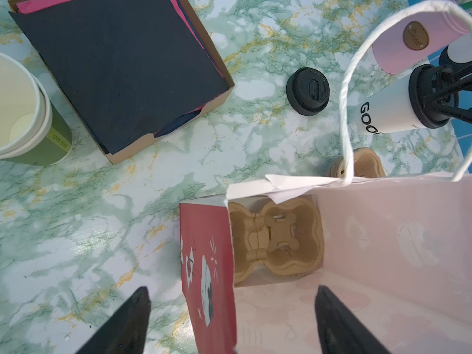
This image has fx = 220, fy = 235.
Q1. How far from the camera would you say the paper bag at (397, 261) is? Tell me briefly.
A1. Its depth is about 23.5 cm.

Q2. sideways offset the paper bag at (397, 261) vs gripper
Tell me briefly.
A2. 18.0 cm right, approximately.

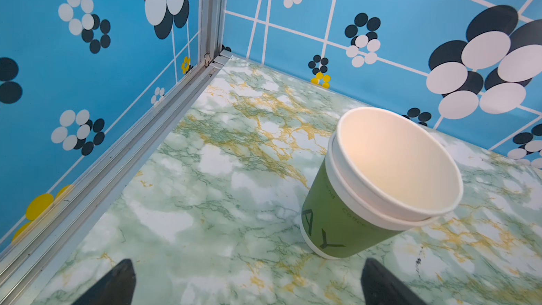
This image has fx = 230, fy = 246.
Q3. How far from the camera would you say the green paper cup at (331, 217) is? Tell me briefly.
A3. Its depth is about 18.8 cm.

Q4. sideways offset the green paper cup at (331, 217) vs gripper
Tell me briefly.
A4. 7.2 cm right, approximately.

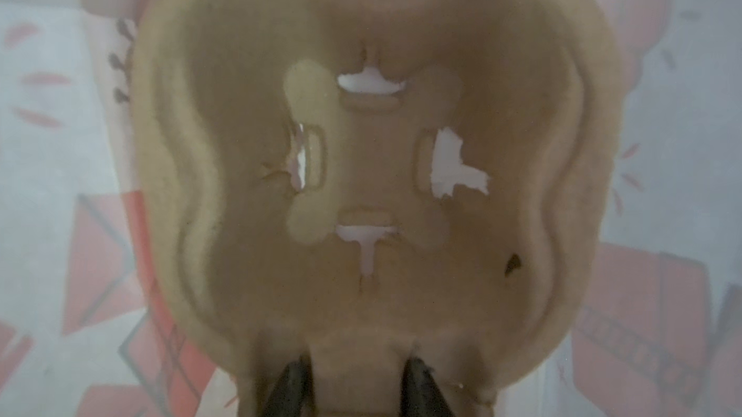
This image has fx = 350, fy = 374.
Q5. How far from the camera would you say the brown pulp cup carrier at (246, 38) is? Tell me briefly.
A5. Its depth is about 8.7 cm.

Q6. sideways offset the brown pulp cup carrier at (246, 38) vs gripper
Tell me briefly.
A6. 2.5 cm left, approximately.

